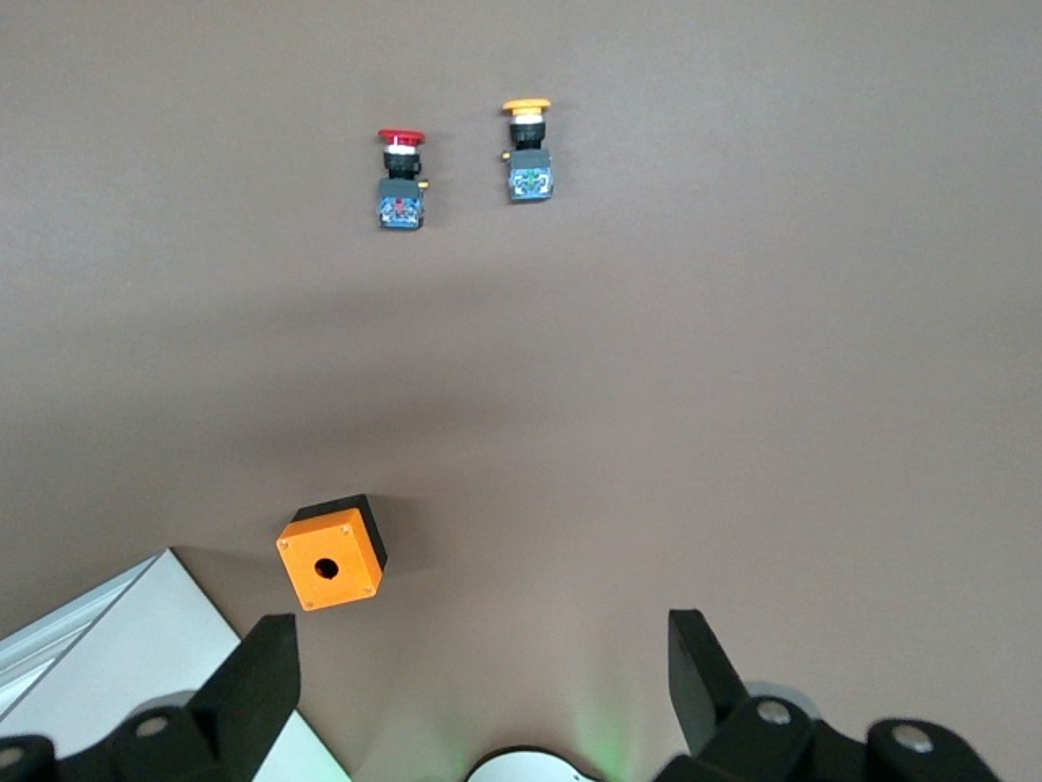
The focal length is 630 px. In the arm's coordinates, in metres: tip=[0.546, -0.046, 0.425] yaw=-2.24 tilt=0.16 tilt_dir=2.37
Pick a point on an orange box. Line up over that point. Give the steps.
Orange box: pixel (331, 546)
Where the gripper would land: (515, 332)
Gap right in the picture ≈ -0.168 m
Gap up in the picture ≈ -0.183 m
Picture right, in the arm's axes = (cos(yaw), sin(yaw)) = (cos(-2.24), sin(-2.24)) = (-0.620, -0.784)
Picture up, in the arm's axes = (-sin(yaw), cos(yaw)) = (0.784, -0.620)
Move = gap right × picture right + gap up × picture up = -0.168 × (-0.620, -0.784) + (-0.183) × (0.784, -0.620) = (-0.039, 0.245) m
New position = tip + move = (0.546, -0.046) + (-0.039, 0.245) = (0.507, 0.199) m
Distance to move = √((-0.039)² + 0.245²) = 0.248 m
Lined up before the move (within 0.02 m)? 0.248 ≥ 0.02, so no
